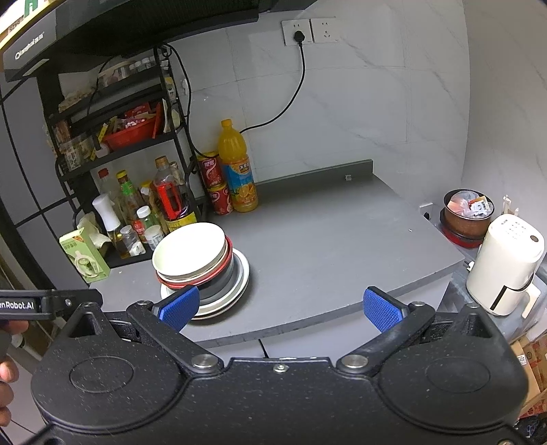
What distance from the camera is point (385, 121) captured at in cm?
78.3

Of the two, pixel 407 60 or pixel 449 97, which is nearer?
pixel 407 60

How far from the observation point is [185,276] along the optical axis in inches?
15.62

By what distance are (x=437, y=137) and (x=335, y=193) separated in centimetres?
54.5

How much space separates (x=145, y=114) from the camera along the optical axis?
58.3 centimetres

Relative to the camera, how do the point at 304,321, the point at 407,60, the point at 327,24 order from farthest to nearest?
the point at 407,60 → the point at 327,24 → the point at 304,321

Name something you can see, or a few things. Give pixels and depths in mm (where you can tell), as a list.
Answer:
- white bowl (189,249): 454 mm
- white appliance (505,267)
- brown bin (468,215): 765 mm

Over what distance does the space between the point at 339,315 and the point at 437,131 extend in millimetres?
854

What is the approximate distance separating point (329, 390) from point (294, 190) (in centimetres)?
80.1

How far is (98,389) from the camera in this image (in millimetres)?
36

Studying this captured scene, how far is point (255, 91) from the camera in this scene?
66.1 cm

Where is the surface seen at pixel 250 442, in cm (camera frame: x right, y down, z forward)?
(-0.6, 3.8, 3.3)

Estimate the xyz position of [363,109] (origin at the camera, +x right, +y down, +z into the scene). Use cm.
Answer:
(27.3, -38.6, 74.8)

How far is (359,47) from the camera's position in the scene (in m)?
0.63

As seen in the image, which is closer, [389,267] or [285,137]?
[389,267]

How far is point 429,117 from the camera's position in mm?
801

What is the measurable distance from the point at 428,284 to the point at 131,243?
765 millimetres

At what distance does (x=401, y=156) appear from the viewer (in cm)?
87.1
